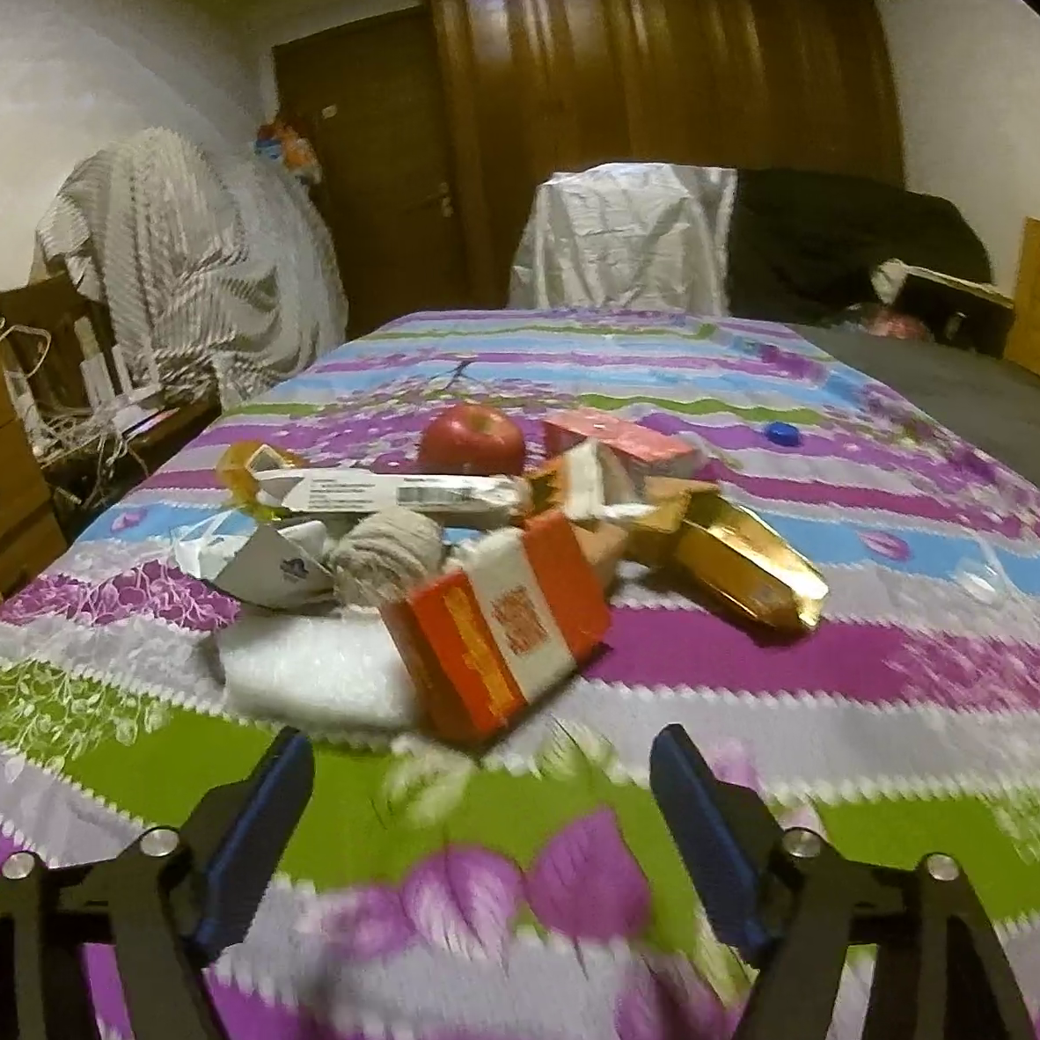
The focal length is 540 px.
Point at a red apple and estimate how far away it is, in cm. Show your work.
Position in the image: (472, 439)
Endpoints: (422, 436), (525, 441)
Span in pixels = √((525 − 422)² + (441 − 436)²) = 103 px
Actual span ≈ 7.2 cm
Distance = focal length × actual span / span in pixels = 540 × 7.2 / 103 = 37.7 cm
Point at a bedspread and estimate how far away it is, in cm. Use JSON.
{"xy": [879, 659], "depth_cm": 20.6}
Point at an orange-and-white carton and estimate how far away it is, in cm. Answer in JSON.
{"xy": [509, 633], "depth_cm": 19.9}
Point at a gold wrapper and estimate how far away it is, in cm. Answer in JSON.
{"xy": [756, 562], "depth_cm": 22.7}
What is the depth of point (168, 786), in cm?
18.2
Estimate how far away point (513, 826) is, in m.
0.163
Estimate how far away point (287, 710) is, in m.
0.207
